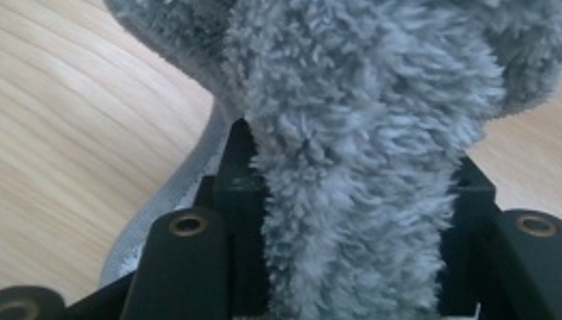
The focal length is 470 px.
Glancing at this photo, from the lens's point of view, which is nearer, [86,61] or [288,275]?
[288,275]

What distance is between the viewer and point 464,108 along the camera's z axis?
66mm

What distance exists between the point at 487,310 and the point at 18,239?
0.155 m

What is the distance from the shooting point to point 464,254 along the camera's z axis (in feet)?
0.257

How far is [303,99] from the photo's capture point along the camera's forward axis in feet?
0.222

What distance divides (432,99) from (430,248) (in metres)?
0.024

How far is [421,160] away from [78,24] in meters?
0.172

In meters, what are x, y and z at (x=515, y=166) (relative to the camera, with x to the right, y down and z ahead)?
(0.087, 0.002, 0.170)

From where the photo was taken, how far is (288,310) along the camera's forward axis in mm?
79

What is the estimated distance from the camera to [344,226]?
7.1 cm

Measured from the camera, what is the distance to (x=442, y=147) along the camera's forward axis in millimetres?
68

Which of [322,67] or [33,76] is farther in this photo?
[33,76]

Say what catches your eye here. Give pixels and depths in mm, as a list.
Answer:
- fluffy grey cloth (363,46): 63 mm

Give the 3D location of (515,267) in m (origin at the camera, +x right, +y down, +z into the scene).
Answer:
(0.032, 0.015, 0.064)

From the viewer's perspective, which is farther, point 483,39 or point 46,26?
point 46,26

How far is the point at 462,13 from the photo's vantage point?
0.062 meters

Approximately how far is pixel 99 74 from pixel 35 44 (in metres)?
0.032

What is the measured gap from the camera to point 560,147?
0.172m
